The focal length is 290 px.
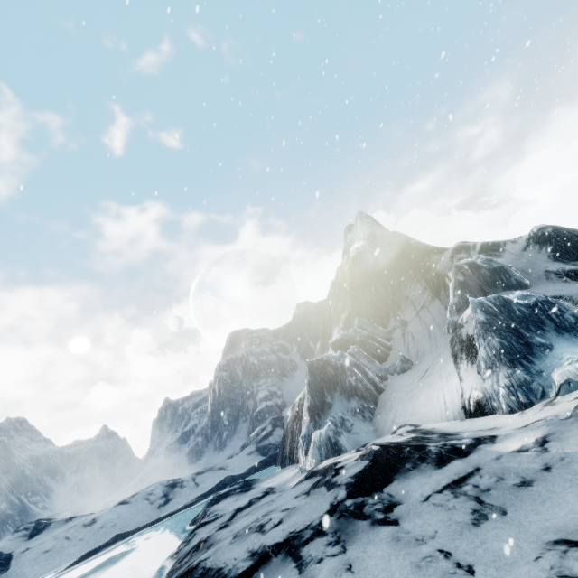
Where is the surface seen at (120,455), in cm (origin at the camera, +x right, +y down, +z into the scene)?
(-4655, 4605, 7988)

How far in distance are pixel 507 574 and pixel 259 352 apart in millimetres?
71712

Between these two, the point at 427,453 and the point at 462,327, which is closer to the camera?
the point at 427,453

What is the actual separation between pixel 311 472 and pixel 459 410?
340 inches

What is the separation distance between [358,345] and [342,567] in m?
26.8

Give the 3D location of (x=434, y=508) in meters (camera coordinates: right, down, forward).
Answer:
(3.64, 5.46, 7.21)

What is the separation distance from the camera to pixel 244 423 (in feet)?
193

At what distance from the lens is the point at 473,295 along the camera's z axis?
78.5 feet

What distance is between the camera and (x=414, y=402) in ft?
64.0

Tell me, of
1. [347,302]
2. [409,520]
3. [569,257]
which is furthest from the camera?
[347,302]

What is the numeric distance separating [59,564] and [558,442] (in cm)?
3732

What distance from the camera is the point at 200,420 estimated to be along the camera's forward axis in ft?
244

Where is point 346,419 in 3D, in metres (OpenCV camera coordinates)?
(4.12, 9.38, 20.78)

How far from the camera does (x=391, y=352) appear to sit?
102 ft

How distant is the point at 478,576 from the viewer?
187 inches

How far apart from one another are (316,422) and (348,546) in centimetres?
1643

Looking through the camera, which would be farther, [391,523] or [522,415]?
[522,415]

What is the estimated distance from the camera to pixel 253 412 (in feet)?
189

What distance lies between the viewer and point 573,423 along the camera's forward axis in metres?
8.59

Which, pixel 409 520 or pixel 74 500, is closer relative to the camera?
pixel 409 520

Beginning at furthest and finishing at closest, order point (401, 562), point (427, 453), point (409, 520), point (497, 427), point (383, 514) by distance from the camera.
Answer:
1. point (497, 427)
2. point (427, 453)
3. point (383, 514)
4. point (409, 520)
5. point (401, 562)

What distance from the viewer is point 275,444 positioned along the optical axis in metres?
40.4

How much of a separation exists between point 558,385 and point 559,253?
62.1 feet
